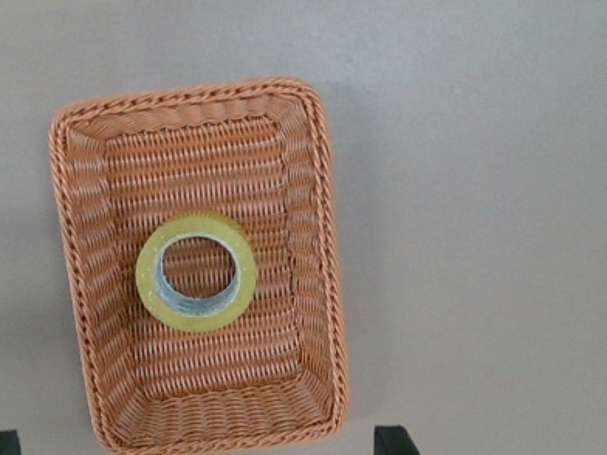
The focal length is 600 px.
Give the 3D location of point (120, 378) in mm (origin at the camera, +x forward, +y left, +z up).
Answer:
(592, 186, -153)

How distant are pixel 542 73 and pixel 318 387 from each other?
377 millimetres

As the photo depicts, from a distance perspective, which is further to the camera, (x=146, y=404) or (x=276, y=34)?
(x=146, y=404)

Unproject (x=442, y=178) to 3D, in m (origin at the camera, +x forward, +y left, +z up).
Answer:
(0.609, -0.135, 0.048)

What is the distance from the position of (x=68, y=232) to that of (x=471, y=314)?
16.07 inches

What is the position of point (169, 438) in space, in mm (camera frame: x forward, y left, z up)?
(581, 133, -209)

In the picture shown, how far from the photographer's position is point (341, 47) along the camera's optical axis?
577 millimetres

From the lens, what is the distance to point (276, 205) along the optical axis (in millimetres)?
597

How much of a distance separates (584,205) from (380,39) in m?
0.26

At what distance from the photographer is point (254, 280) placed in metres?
0.56

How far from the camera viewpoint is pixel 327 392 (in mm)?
593

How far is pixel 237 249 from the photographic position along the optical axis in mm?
549

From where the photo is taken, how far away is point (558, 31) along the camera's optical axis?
59.5cm

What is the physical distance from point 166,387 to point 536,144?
1.468 ft

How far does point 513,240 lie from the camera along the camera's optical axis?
0.63 m

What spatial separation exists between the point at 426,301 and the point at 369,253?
0.08 meters

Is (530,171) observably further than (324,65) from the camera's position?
Yes

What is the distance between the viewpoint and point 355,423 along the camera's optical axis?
0.65 meters

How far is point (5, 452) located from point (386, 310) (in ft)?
1.70

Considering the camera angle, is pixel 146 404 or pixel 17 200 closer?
pixel 17 200

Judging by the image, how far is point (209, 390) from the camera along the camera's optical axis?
62.5 centimetres
